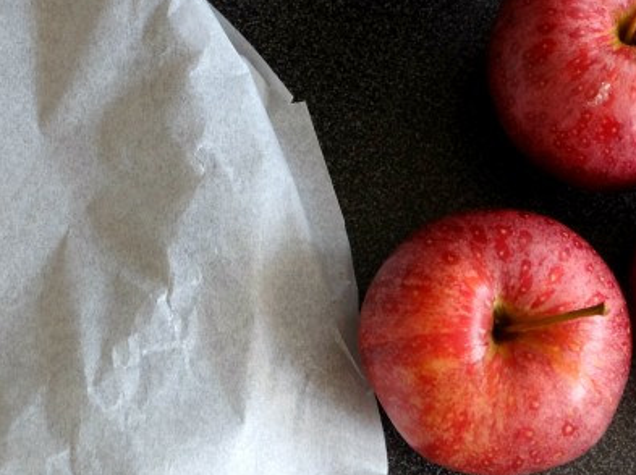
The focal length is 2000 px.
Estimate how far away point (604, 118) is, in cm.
53.4
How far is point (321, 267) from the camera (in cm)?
54.5
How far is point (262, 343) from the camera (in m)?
0.527
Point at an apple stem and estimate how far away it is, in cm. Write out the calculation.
Position in the image: (538, 322)
Edge pixels: (492, 330), (607, 309)
Apparent size = √((607 − 492)² + (330 − 309)²) = 117 px
True size ≈ 3.0 cm
Distance = focal length × true size / apparent size = 2000 × 3.0 / 117 = 51.3 cm
